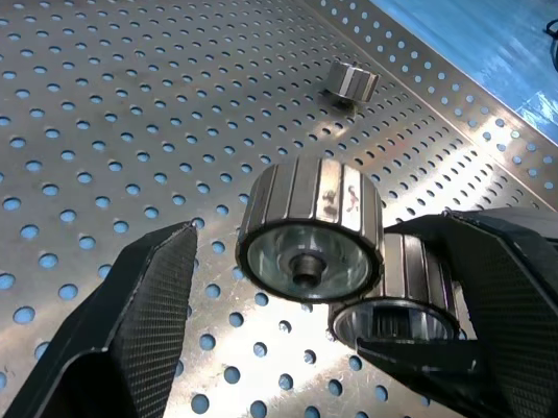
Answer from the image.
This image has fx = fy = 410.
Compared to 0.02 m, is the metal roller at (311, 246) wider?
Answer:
Yes.
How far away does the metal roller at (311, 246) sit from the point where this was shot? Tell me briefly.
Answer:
0.09 m or so.
